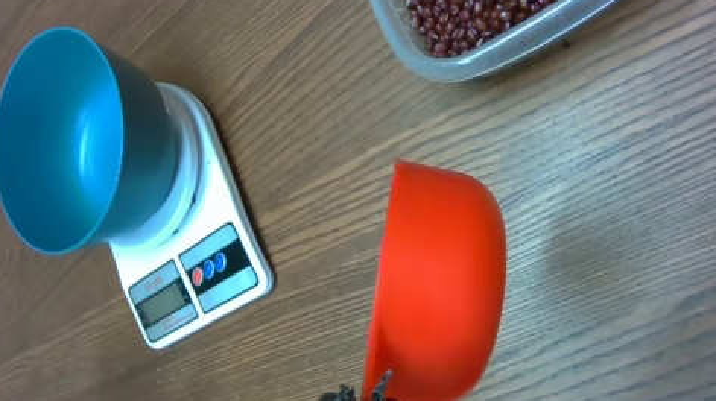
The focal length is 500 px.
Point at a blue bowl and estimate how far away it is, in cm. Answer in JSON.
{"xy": [82, 126], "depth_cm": 43.0}
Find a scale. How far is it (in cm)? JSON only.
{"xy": [190, 265], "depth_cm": 41.1}
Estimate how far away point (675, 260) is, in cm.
26.8
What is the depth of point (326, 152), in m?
0.373
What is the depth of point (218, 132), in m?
0.423
